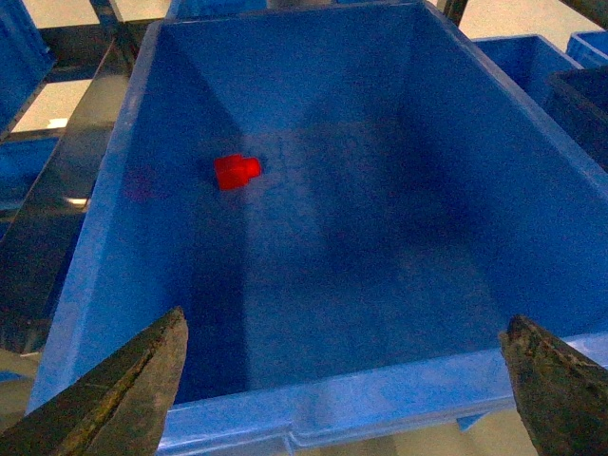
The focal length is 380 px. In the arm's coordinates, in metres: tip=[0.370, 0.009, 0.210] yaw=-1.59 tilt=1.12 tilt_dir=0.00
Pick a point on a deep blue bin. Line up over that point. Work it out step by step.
Deep blue bin: pixel (379, 399)
Where the gripper would land: (336, 388)
Offset right in the picture ~ 0.018 m
Offset up in the picture ~ -0.005 m
Picture right, in the arm's axes = (cos(yaw), sin(yaw)) = (cos(-1.59), sin(-1.59)) = (-0.019, -1.000)
Picture up, in the arm's axes = (-sin(yaw), cos(yaw)) = (1.000, -0.019)
Move = offset right * picture right + offset up * picture up = 0.018 * (-0.019, -1.000) + (-0.005) * (1.000, -0.019) = (-0.005, -0.018) m
New position = tip + move = (0.370, 0.009) + (-0.005, -0.018) = (0.365, -0.009) m
Distance to move = sqrt((-0.005)**2 + (-0.018)**2) = 0.019 m
Lined up already (within 0.02 m)? 0.019 < 0.02, so yes
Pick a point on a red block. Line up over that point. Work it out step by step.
Red block: pixel (236, 172)
Where the gripper would land: (336, 388)
Offset right in the picture ~ -0.121 m
Offset up in the picture ~ 0.308 m
Picture right, in the arm's axes = (cos(yaw), sin(yaw)) = (cos(-1.59), sin(-1.59)) = (-0.019, -1.000)
Picture up, in the arm's axes = (-sin(yaw), cos(yaw)) = (1.000, -0.019)
Move = offset right * picture right + offset up * picture up = -0.121 * (-0.019, -1.000) + 0.308 * (1.000, -0.019) = (0.310, 0.115) m
New position = tip + move = (0.370, 0.009) + (0.310, 0.115) = (0.680, 0.124) m
Distance to move = sqrt(0.310**2 + 0.115**2) = 0.331 m
Lined up already (within 0.02 m)? 0.331 >= 0.02, so no
